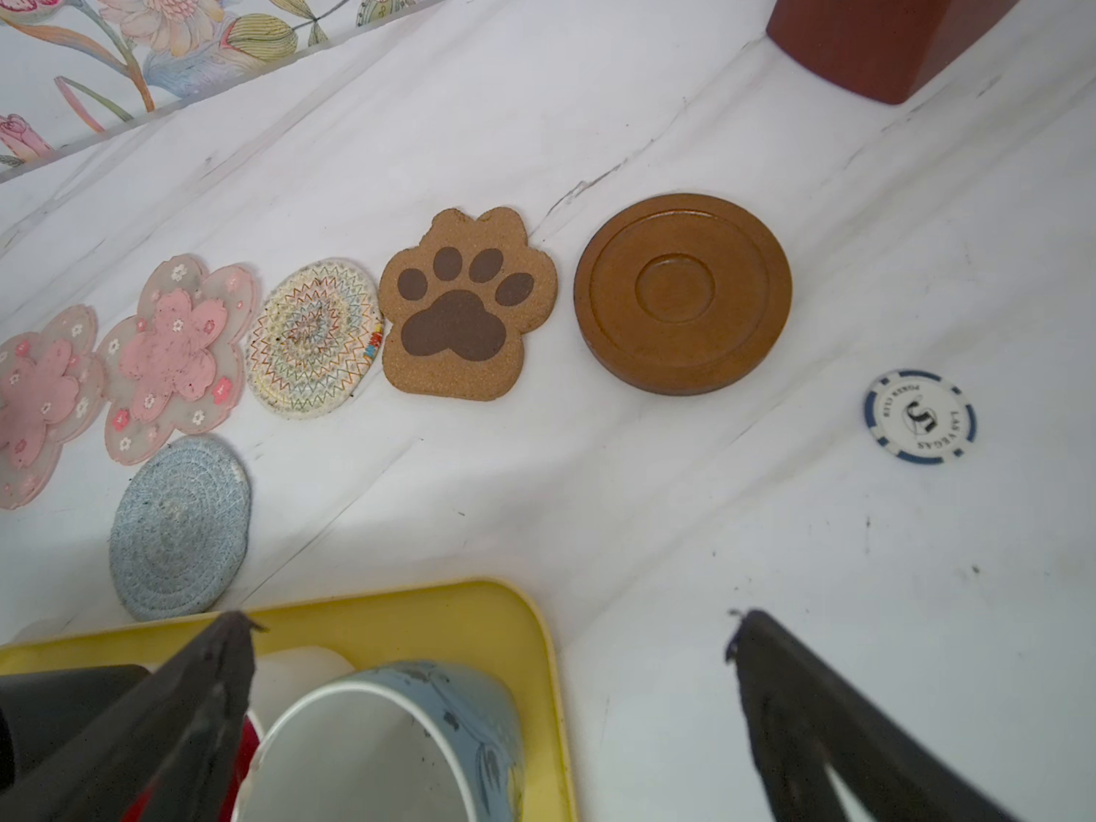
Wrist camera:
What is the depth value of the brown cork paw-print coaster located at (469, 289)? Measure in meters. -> 0.305 meters
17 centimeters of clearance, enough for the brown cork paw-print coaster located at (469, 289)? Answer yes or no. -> Yes
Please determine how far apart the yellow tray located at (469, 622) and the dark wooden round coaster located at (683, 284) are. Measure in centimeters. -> 19.8 centimeters
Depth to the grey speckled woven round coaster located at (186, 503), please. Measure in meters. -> 0.314 meters
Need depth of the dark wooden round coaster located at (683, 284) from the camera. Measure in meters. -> 0.266 meters
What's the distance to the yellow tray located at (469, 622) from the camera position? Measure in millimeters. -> 242 millimeters
